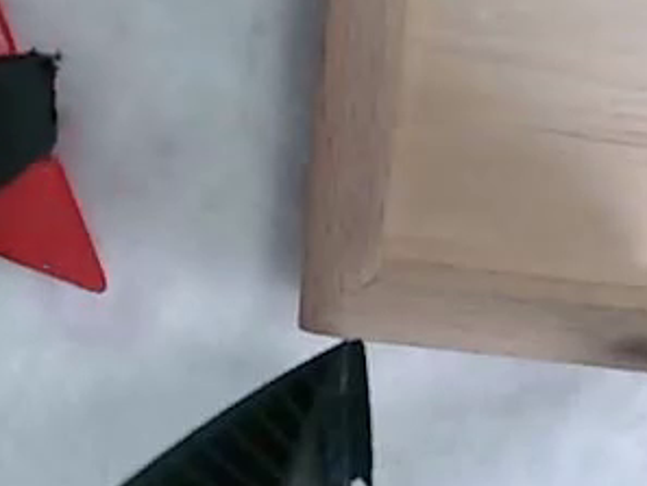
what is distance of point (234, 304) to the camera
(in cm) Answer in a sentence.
Point (234, 304) sits about 14.1cm away.

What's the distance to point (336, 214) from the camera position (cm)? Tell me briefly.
Roughly 13.1cm.

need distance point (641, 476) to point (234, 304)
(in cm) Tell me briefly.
Around 6.5cm, point to point.

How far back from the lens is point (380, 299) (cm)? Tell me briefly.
Close to 13.3cm.

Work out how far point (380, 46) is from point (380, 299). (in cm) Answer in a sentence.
It comes to 3.4cm.

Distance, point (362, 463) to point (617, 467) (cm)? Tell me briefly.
4.4cm or so.

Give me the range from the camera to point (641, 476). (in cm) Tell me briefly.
Approximately 14.3cm.

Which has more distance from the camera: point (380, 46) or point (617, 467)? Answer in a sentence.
That's point (617, 467).

